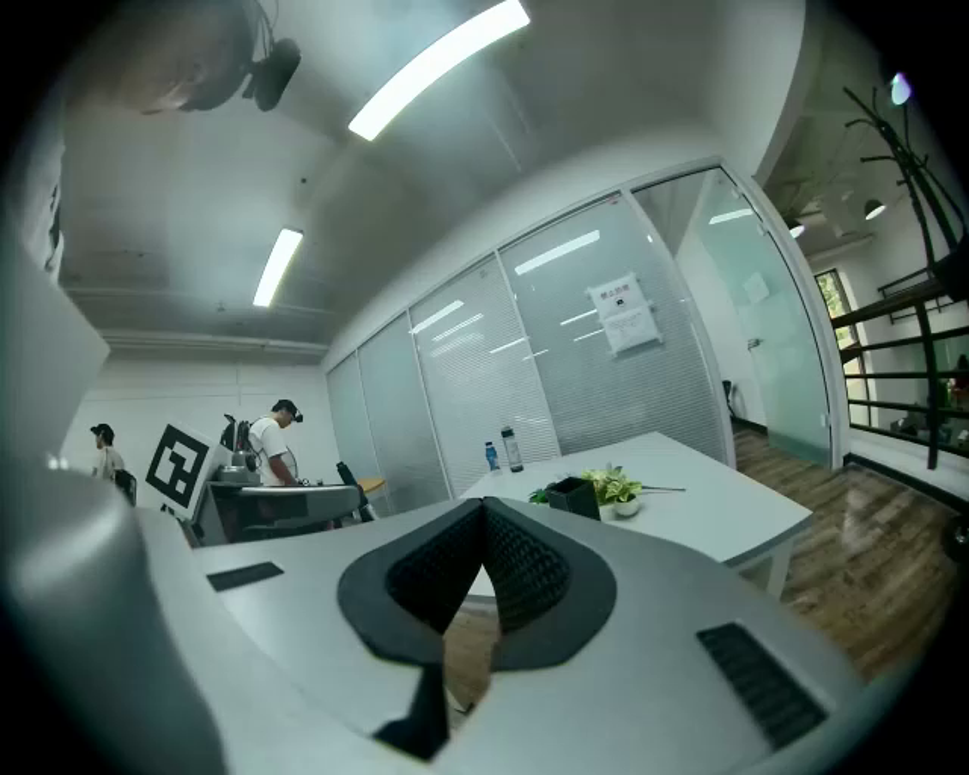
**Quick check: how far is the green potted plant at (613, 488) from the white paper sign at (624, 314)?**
Approximately 1241 mm.

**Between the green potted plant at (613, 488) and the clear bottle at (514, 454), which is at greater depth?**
The clear bottle is further.

